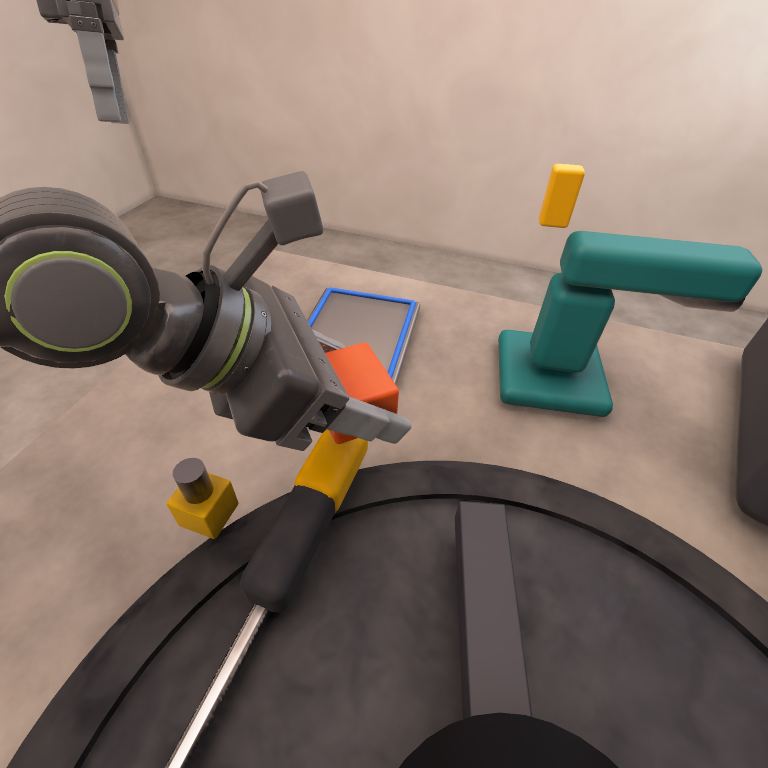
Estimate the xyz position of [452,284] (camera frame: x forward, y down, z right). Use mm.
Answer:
(2215, -486, 335)

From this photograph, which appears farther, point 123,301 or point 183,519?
point 183,519

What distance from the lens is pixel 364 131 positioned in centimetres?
217.8

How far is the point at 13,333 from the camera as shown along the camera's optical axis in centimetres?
17.6

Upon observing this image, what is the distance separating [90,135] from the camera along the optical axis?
2.345 m

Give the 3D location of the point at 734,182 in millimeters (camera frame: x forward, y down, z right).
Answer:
(1833, -815, 1417)

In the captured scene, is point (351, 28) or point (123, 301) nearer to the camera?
point (123, 301)

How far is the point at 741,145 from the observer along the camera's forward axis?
5.739 ft

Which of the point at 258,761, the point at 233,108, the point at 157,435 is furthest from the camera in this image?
the point at 233,108

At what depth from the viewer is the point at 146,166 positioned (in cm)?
272.3

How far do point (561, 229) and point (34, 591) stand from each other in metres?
2.319

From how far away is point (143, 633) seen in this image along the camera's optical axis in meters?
0.306

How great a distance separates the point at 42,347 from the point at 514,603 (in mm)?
291

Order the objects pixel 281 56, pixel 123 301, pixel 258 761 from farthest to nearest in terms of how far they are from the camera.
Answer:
pixel 281 56
pixel 258 761
pixel 123 301

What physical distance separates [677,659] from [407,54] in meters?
2.252

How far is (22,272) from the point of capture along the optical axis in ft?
0.550

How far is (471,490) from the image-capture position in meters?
0.393

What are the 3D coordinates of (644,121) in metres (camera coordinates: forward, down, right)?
(1.799, -1.042, 1.034)

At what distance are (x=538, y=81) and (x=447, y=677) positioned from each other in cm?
216.0

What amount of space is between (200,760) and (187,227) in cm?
273.3

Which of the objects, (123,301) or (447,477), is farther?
(447,477)

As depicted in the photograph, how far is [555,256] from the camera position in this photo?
2273mm

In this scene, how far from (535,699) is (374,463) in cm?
25.0
